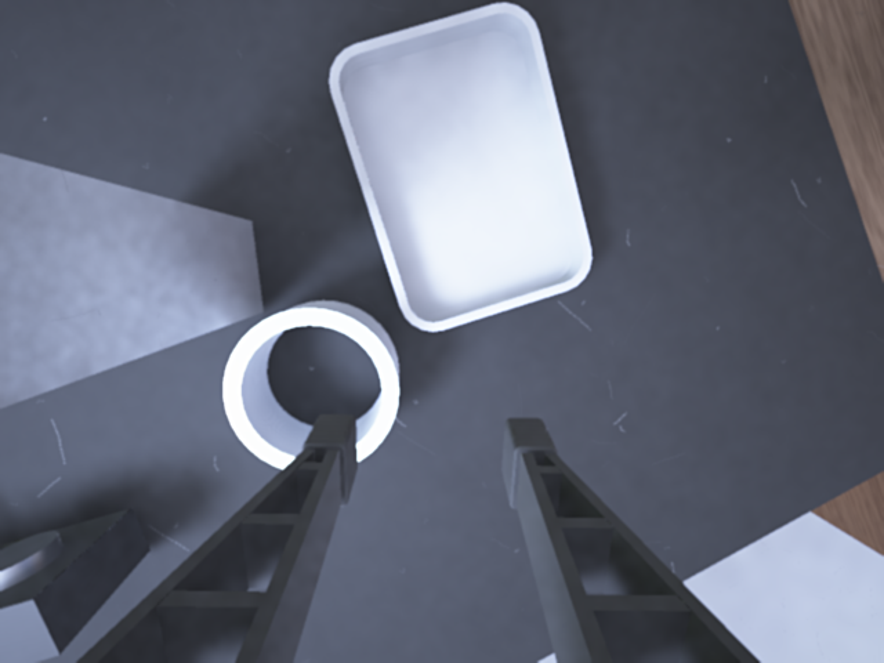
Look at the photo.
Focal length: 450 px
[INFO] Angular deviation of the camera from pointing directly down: 10°
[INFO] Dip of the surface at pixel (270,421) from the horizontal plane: 90°
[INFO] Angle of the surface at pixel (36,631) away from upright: 90°
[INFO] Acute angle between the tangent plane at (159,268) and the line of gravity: 0°
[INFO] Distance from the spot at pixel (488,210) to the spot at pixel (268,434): 0.19 m
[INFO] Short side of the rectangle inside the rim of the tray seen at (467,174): 0.11 m
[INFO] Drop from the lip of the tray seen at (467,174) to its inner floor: 0.02 m
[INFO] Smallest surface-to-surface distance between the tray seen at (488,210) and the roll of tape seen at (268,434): 0.02 m
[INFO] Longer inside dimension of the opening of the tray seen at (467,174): 0.15 m
